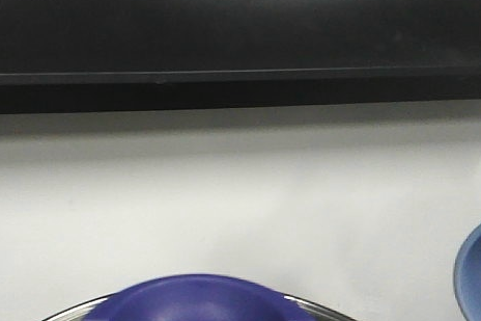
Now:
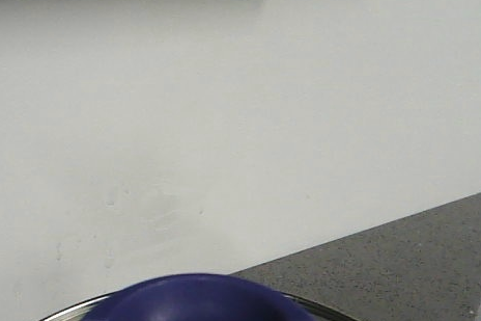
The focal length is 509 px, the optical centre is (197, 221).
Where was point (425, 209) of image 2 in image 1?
out of view
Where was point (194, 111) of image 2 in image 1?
[406, 245]
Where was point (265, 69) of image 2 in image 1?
[475, 213]
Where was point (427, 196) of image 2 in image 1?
out of view
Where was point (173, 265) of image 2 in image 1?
out of view
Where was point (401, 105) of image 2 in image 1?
out of view
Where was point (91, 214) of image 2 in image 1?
out of view
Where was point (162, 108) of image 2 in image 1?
[379, 241]
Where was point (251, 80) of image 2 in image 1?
[460, 222]
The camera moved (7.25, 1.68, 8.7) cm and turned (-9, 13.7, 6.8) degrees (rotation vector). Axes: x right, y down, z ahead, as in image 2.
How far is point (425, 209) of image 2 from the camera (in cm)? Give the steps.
Match in image 1: out of view, so can't triangulate
Depth by eye ≈ 60.2 cm
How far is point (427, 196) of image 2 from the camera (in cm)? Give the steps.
Match in image 1: out of view, so can't triangulate
Depth by eye ≈ 59.4 cm
